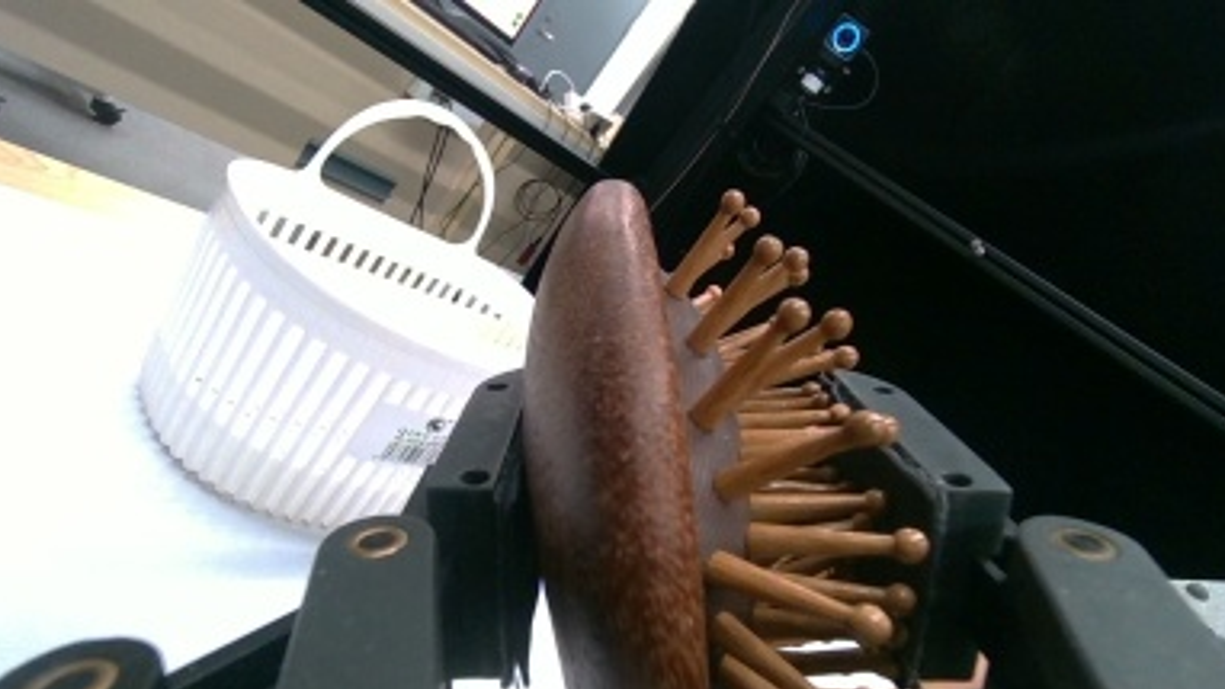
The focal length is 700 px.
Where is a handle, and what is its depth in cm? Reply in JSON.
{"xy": [396, 110], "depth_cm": 29.5}
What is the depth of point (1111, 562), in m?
0.066
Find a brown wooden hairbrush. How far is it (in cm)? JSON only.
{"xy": [630, 472], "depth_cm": 6.9}
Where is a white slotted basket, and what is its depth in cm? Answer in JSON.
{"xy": [341, 325], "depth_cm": 23.2}
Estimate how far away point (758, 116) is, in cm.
152.7
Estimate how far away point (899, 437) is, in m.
0.089
